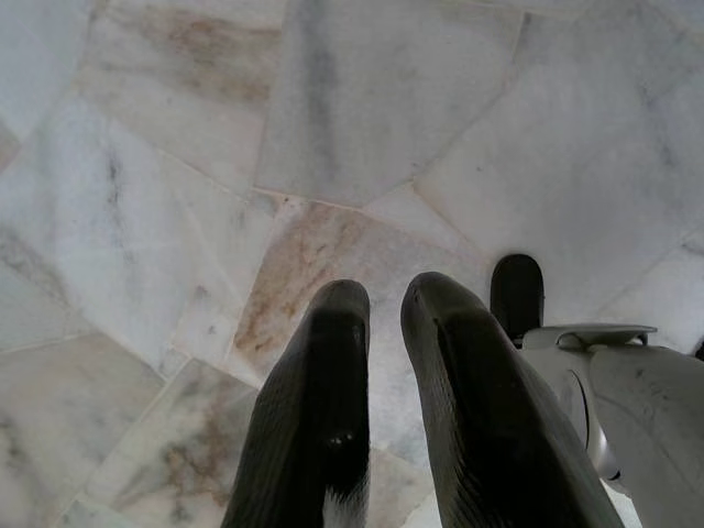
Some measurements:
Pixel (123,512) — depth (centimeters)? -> ~76.9 centimeters.
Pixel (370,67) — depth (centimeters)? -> ~65.5 centimeters.
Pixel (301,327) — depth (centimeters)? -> ~7.9 centimeters.
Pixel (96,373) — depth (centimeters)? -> ~76.1 centimeters.
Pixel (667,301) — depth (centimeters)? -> ~61.6 centimeters.
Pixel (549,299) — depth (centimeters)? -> ~63.9 centimeters.
